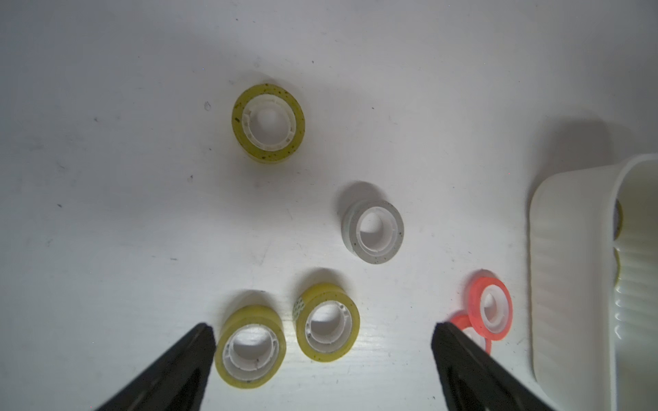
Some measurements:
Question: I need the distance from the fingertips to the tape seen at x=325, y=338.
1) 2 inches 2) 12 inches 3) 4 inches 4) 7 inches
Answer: 3

